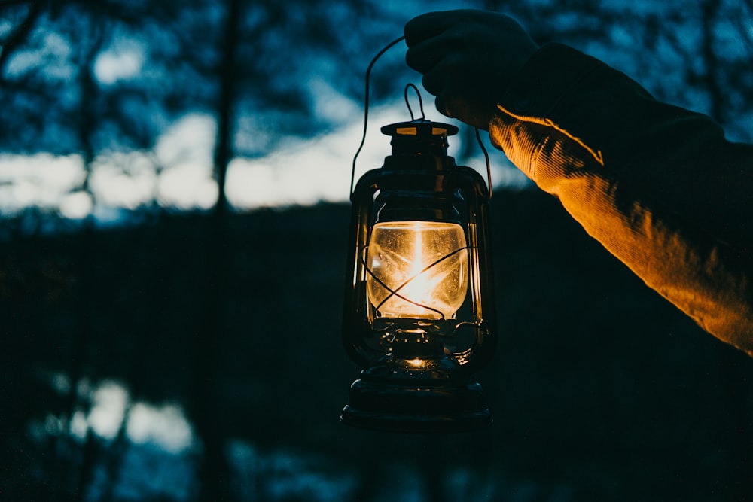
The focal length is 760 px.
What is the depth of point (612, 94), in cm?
44.9
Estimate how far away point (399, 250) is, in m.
0.627
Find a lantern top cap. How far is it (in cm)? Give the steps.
Pixel: (420, 129)
Edge pixels: (381, 129), (458, 129)
Apparent span = 458 - 381 = 77 px
Physical span ~ 6.1 cm
Depth = focal length * physical span / apparent span = 760 * 6.1 / 77 = 60.2 cm
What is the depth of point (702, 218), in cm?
41.0
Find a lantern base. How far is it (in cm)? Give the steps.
Pixel: (416, 406)
Edge pixels: (348, 404), (488, 409)
Apparent span = sqrt((488 - 348)**2 + (409 - 404)**2) = 140 px
Physical span ~ 10.4 cm
Depth = focal length * physical span / apparent span = 760 * 10.4 / 140 = 56.5 cm
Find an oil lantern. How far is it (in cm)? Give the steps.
Pixel: (418, 287)
Edge pixels: (418, 430), (422, 118)
Apparent span = sqrt((422 - 418)**2 + (430 - 118)**2) = 312 px
Physical span ~ 24.4 cm
Depth = focal length * physical span / apparent span = 760 * 24.4 / 312 = 59.4 cm
